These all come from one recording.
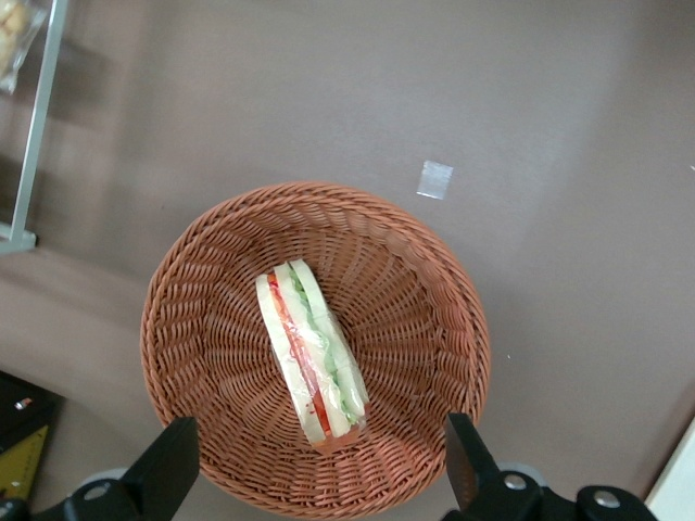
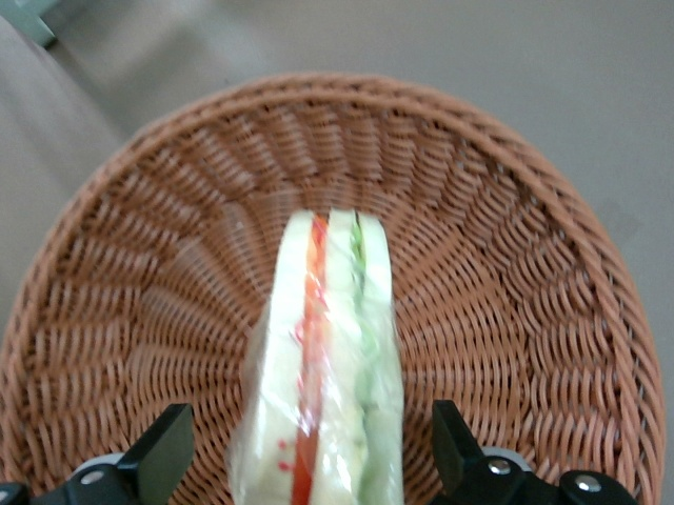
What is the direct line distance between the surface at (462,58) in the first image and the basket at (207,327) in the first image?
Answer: 33.1 centimeters
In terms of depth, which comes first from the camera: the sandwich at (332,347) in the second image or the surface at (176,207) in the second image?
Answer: The sandwich at (332,347) in the second image
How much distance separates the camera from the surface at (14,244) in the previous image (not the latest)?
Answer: 39.2 centimeters
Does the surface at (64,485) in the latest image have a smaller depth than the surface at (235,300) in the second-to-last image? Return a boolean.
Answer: True
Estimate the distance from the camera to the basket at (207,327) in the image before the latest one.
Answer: 39.8 centimeters
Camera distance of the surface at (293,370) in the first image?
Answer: 30.5 centimeters
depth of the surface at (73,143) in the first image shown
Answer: 39.7 centimeters
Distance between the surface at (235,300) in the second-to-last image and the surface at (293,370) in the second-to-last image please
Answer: 11.4 centimeters
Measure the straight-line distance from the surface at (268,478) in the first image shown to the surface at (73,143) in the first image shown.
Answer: 36.4 centimeters
